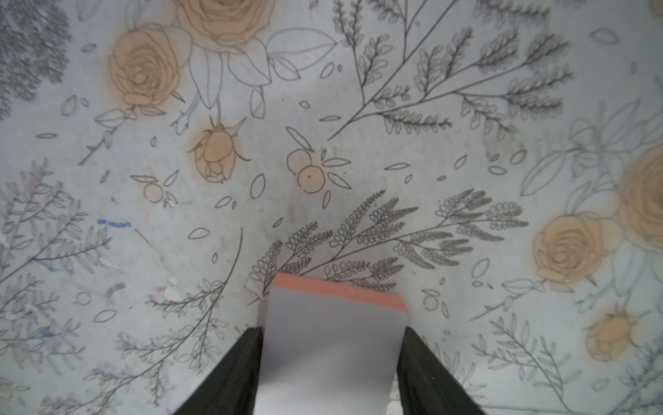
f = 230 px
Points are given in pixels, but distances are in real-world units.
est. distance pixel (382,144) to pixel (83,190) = 123 mm
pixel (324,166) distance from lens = 91 mm
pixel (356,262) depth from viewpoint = 95 mm
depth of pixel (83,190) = 96 mm
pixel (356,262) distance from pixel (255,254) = 42 mm
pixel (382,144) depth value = 90 mm
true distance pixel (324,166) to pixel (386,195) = 27 mm
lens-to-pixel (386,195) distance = 92 mm
